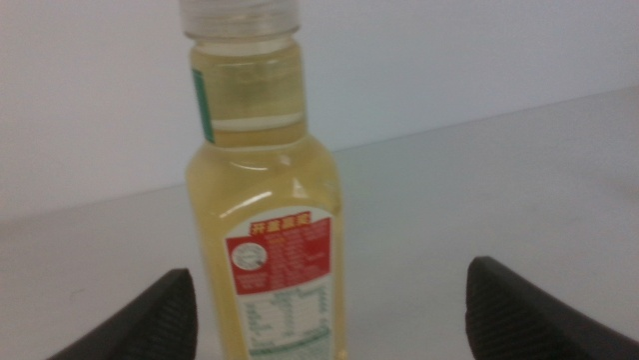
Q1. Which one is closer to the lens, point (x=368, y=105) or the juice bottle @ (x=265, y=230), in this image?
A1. the juice bottle @ (x=265, y=230)

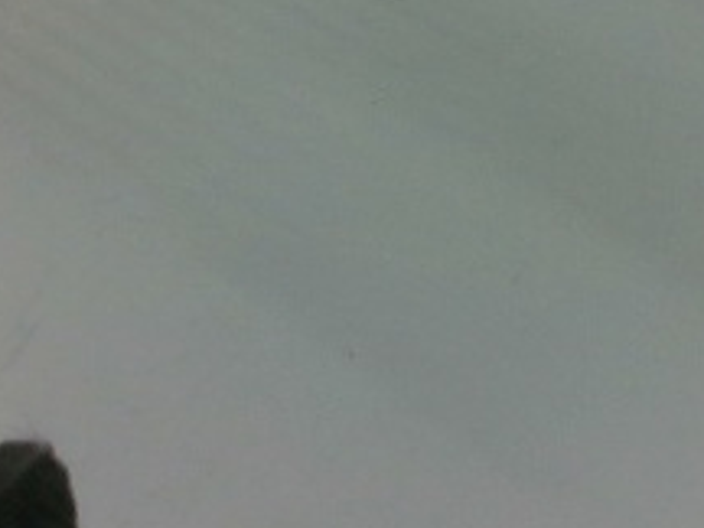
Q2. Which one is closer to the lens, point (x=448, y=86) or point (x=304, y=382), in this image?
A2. point (x=304, y=382)

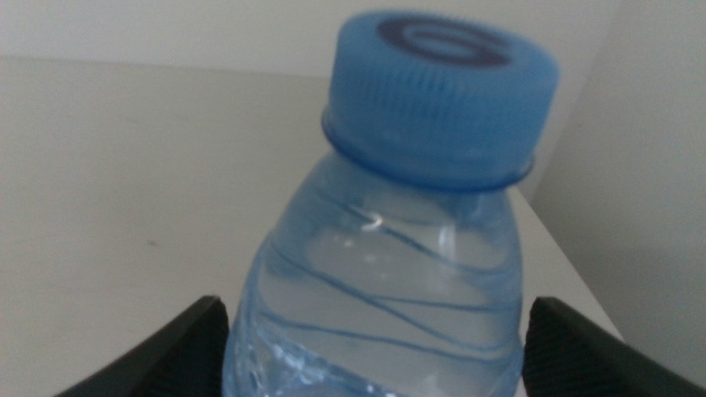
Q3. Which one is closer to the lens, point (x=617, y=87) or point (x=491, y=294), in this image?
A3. point (x=491, y=294)

